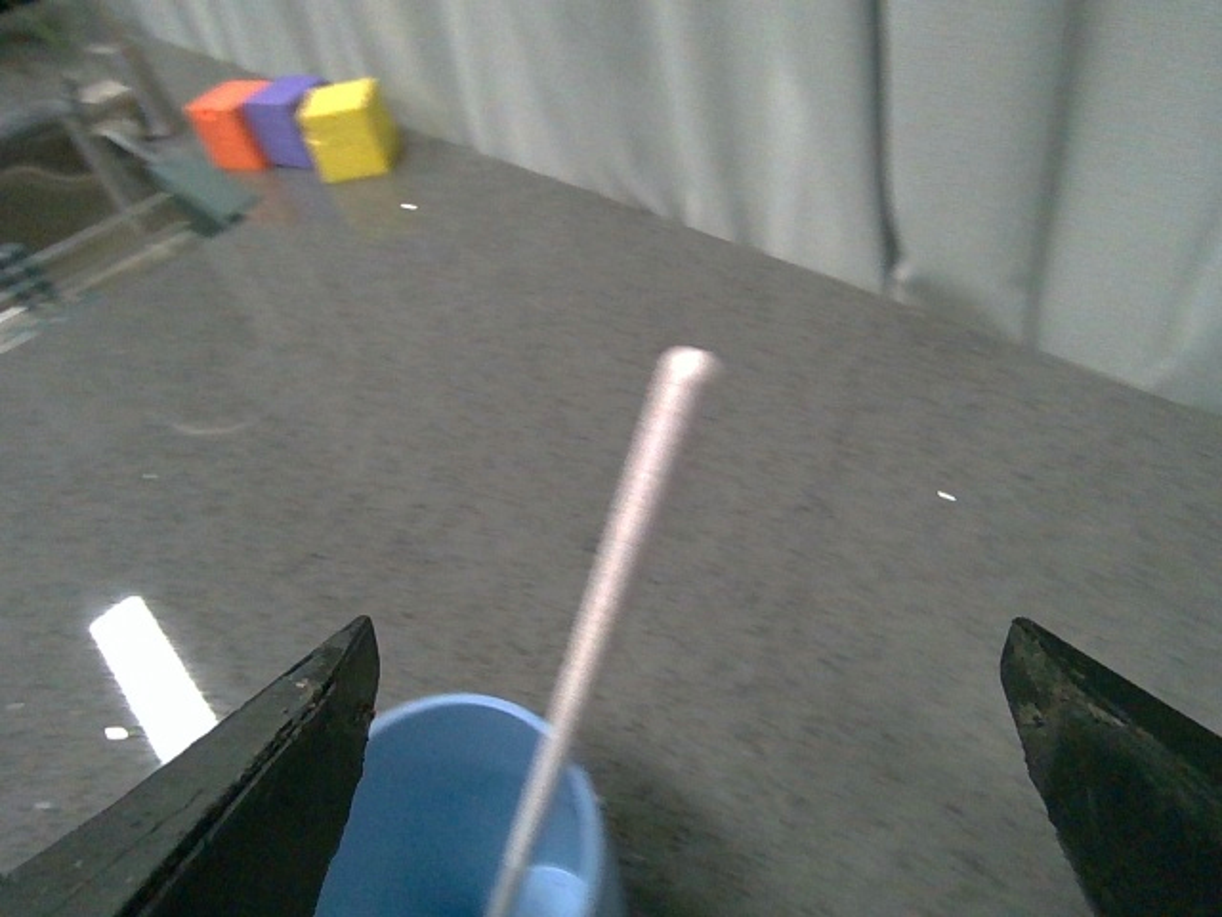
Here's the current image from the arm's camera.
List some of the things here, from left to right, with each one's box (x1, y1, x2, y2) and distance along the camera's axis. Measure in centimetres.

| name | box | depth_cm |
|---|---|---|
| white curtain | [126, 0, 1222, 411] | 34.8 |
| orange cube | [183, 80, 269, 170] | 69.4 |
| purple cube | [242, 75, 327, 168] | 67.3 |
| yellow cube | [296, 78, 401, 183] | 64.6 |

